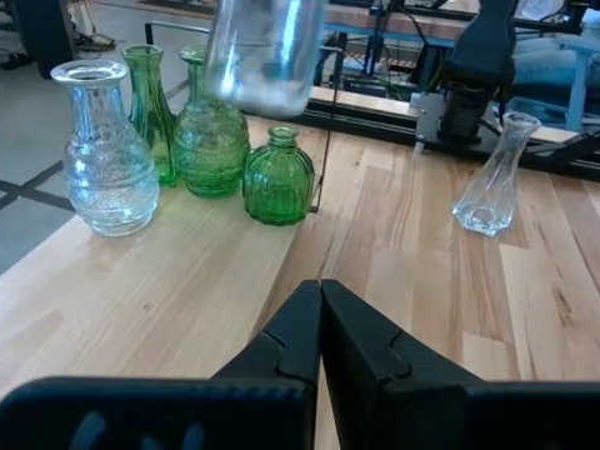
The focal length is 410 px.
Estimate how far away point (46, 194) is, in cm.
192.4
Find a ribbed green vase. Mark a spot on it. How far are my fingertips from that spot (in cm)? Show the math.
Where the fingertips would meet: pixel (324, 299), depth ≈ 11.0 cm
Ribbed green vase: pixel (210, 135), depth ≈ 36.6 cm
Forward = object depth − fingertip depth = 36.6 − 11.0 = 25.6 cm
Right of the fingertips ≈ -7.9 cm
Down from the fingertips ≈ -10.4 cm
Distance = √(forward² + right² + down²) = √(25.6² + (-7.9)² + (-10.4)²) = 28.7 cm
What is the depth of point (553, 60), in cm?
180.4
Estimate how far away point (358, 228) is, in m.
0.461
